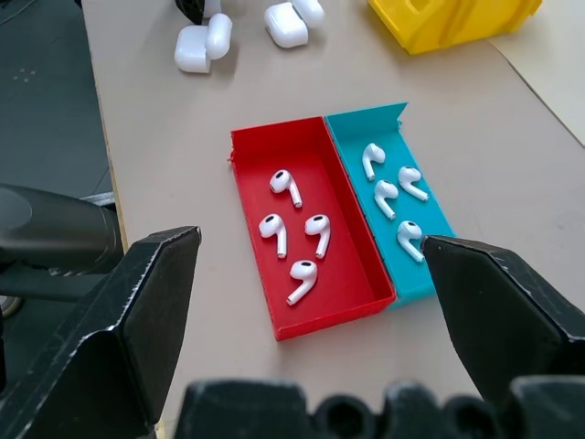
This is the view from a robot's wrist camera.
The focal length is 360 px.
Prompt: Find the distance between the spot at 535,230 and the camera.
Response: around 10.8in

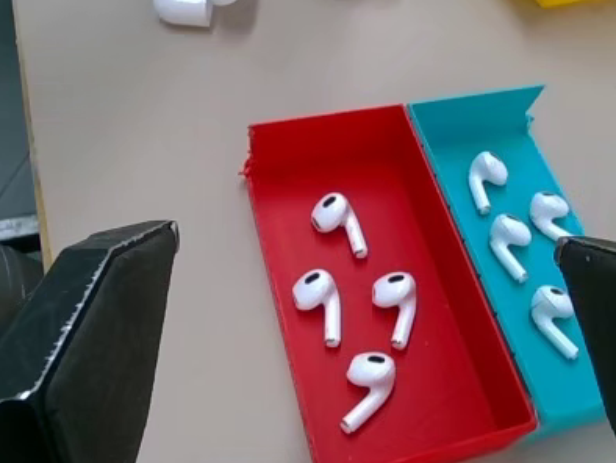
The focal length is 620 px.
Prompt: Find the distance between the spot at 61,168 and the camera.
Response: around 11.5in

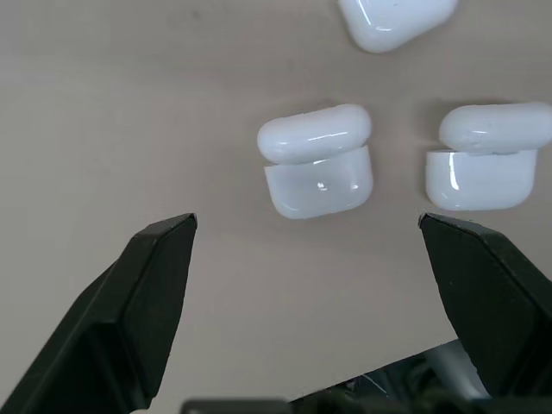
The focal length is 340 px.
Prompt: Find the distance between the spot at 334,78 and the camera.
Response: around 6.3in

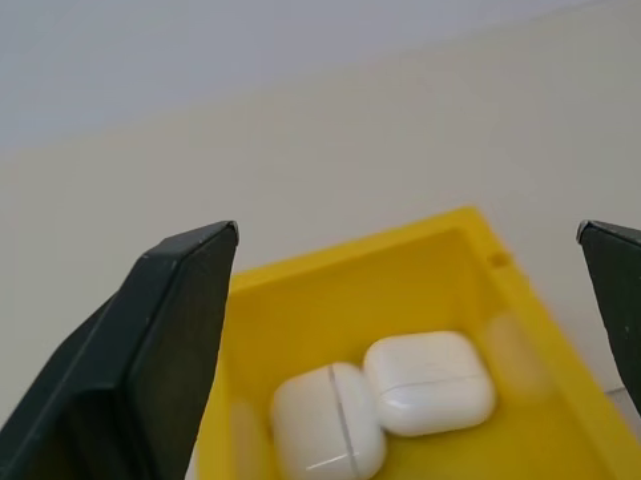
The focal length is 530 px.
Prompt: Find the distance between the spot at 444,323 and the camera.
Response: around 9.3in

